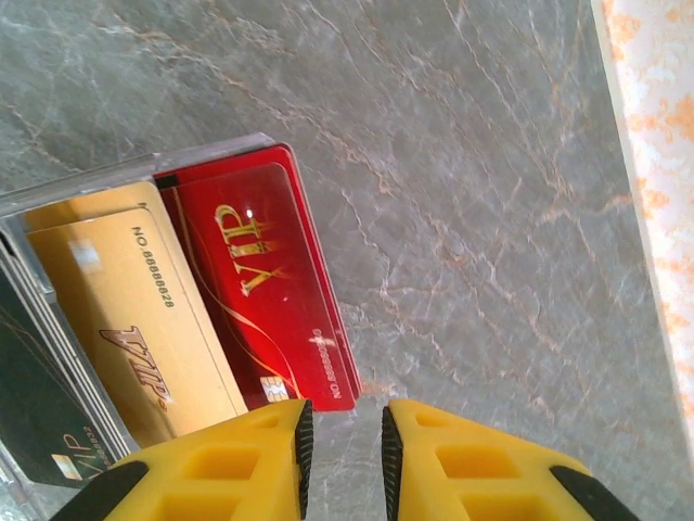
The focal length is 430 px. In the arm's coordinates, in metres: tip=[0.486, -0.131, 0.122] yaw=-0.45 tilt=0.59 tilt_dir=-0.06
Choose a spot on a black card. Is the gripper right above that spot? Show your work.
Black card: at (33, 413)
Where the gripper would land: (263, 338)
Gap right in the picture ~ -0.066 m
Gap up in the picture ~ -0.017 m
Picture right, in the arm's axes = (cos(yaw), sin(yaw)) = (cos(-0.45), sin(-0.45)) = (0.900, -0.435)
Picture up, in the arm's axes = (-sin(yaw), cos(yaw)) = (0.435, 0.900)
Move = gap right * picture right + gap up * picture up = -0.066 * (0.900, -0.435) + (-0.017) * (0.435, 0.900) = (-0.067, 0.013) m
New position = tip + move = (0.486, -0.131) + (-0.067, 0.013) = (0.419, -0.118) m
Length of the move = sqrt((-0.067)**2 + 0.013**2) = 0.068 m
Lined up (within 0.02 m)? 0.068 >= 0.02, so no
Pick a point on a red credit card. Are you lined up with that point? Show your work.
Red credit card: at (255, 282)
Where the gripper would land: (263, 338)
Gap right in the picture ~ -0.002 m
Gap up in the picture ~ 0.019 m
Picture right, in the arm's axes = (cos(yaw), sin(yaw)) = (cos(-0.45), sin(-0.45)) = (0.900, -0.435)
Picture up, in the arm's axes = (-sin(yaw), cos(yaw)) = (0.435, 0.900)
Move = gap right * picture right + gap up * picture up = -0.002 * (0.900, -0.435) + 0.019 * (0.435, 0.900) = (0.006, 0.018) m
New position = tip + move = (0.486, -0.131) + (0.006, 0.018) = (0.492, -0.113) m
Length of the move = sqrt(0.006**2 + 0.018**2) = 0.019 m
Lined up (within 0.02 m)? 0.019 < 0.02, so yes
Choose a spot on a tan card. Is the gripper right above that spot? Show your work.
Tan card: at (136, 315)
Where the gripper would land: (263, 338)
Gap right in the picture ~ -0.036 m
Gap up in the picture ~ 0.012 m
Picture right, in the arm's axes = (cos(yaw), sin(yaw)) = (cos(-0.45), sin(-0.45)) = (0.900, -0.435)
Picture up, in the arm's axes = (-sin(yaw), cos(yaw)) = (0.435, 0.900)
Move = gap right * picture right + gap up * picture up = -0.036 * (0.900, -0.435) + 0.012 * (0.435, 0.900) = (-0.027, 0.026) m
New position = tip + move = (0.486, -0.131) + (-0.027, 0.026) = (0.459, -0.105) m
Length of the move = sqrt((-0.027)**2 + 0.026**2) = 0.037 m
Lined up (within 0.02 m)? 0.037 >= 0.02, so no
